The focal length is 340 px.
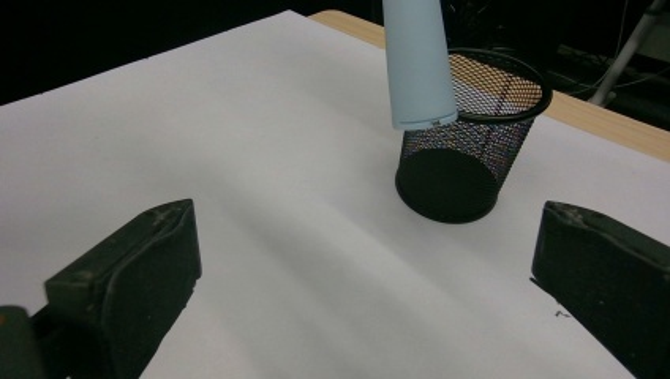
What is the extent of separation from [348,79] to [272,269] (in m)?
0.261

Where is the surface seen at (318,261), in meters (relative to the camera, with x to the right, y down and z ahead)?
(-0.011, 0.051, 0.241)

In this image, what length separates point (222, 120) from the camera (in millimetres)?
359

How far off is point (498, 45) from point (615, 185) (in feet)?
5.785

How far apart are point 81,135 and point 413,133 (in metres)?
0.331

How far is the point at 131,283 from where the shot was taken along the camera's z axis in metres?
0.058

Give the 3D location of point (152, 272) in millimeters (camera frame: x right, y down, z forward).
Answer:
(-34, 16, 64)

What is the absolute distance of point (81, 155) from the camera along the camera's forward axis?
32.4 cm

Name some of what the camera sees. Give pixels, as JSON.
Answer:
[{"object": "mesh cup", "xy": [468, 142]}]

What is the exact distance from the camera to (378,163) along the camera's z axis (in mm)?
310

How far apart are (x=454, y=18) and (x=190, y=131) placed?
5.603 feet

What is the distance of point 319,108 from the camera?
372 mm

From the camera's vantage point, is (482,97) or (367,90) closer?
(482,97)

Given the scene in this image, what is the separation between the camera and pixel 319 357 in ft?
0.647

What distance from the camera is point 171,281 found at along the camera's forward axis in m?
0.070

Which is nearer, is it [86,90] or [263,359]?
[263,359]

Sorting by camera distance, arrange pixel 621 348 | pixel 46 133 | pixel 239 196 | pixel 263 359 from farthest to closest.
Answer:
pixel 46 133, pixel 239 196, pixel 263 359, pixel 621 348

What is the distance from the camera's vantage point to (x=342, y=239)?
0.834 ft
